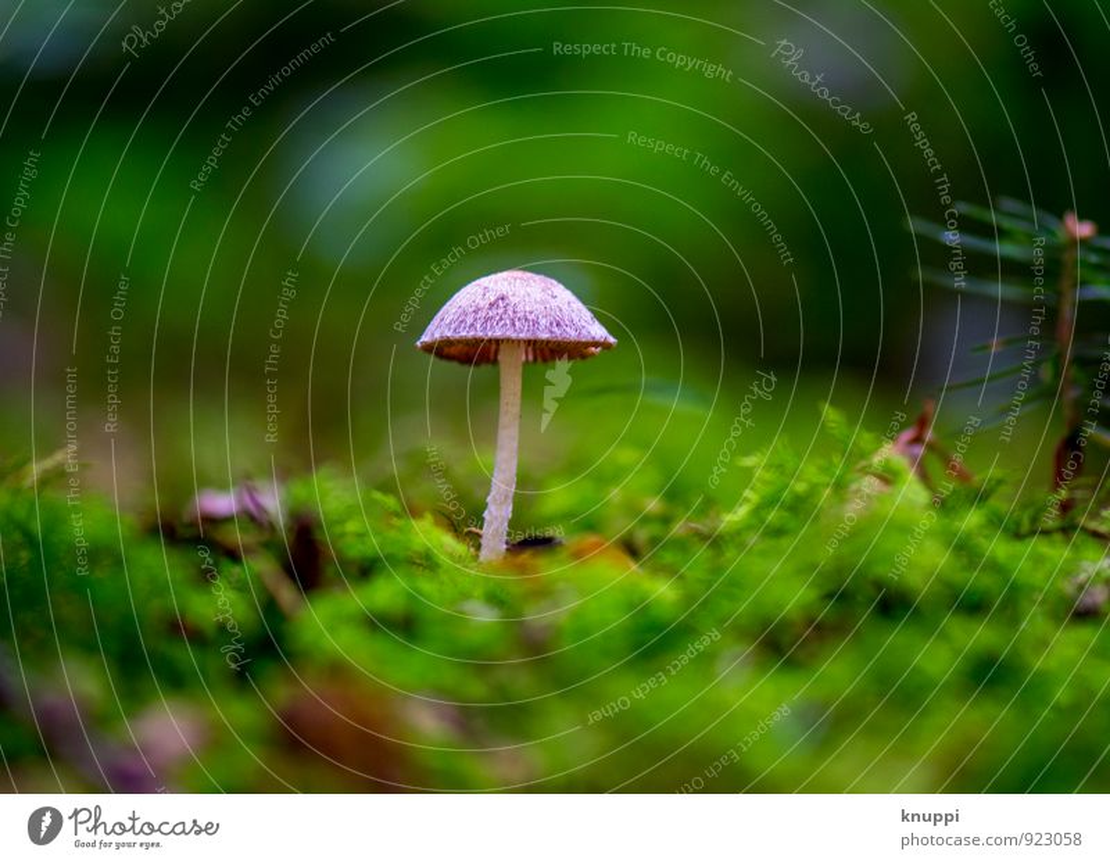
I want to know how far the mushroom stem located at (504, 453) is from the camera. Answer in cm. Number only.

20.5

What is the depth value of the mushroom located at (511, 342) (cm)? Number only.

20.6

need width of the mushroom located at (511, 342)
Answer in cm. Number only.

2.6

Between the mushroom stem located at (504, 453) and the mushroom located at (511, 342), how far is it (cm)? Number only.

1.5

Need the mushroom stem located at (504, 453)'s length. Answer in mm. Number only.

29

